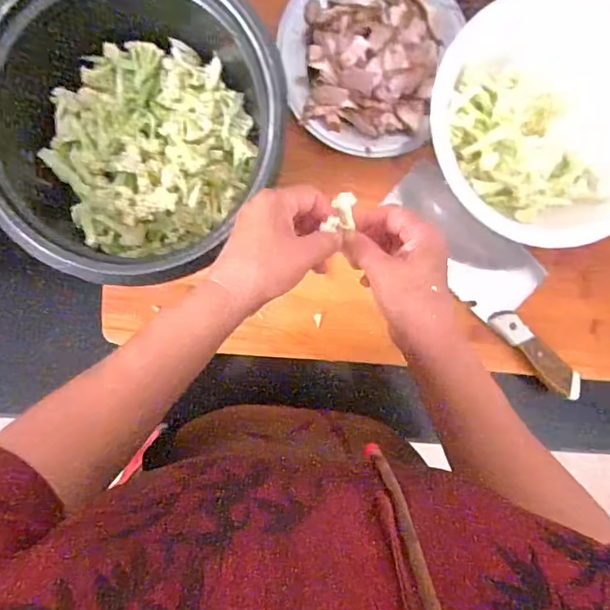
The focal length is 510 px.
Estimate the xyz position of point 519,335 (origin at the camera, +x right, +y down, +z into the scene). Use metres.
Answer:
(0.240, 0.037, 0.583)

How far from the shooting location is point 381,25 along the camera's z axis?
58.2 centimetres

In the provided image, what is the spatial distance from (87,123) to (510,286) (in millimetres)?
493

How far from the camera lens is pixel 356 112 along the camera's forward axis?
58.7cm

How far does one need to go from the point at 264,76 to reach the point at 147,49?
17.5 cm

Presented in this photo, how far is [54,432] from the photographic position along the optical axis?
0.30m

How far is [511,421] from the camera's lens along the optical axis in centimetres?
35.6

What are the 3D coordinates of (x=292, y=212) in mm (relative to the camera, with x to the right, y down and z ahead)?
(-11, -68, 397)

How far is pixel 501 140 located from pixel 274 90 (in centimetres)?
24.3

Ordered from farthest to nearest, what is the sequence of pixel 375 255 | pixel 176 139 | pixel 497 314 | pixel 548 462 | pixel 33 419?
pixel 497 314
pixel 176 139
pixel 375 255
pixel 548 462
pixel 33 419

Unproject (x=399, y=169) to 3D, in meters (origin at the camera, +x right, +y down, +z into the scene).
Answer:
(0.107, -0.153, 0.612)

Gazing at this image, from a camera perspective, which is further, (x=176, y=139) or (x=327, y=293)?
(x=327, y=293)

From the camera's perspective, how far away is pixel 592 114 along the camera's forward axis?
58.1 centimetres

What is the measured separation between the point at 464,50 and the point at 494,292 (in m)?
0.25

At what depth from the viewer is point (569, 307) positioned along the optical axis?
64.8 cm

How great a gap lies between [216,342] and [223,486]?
9.7cm

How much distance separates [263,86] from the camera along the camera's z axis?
1.527 feet

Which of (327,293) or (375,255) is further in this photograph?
(327,293)

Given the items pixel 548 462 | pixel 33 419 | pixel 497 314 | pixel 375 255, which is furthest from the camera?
pixel 497 314

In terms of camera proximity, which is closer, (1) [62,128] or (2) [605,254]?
(1) [62,128]

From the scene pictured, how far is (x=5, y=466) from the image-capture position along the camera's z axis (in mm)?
286

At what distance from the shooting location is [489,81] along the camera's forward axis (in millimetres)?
571

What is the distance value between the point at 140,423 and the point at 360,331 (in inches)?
13.02
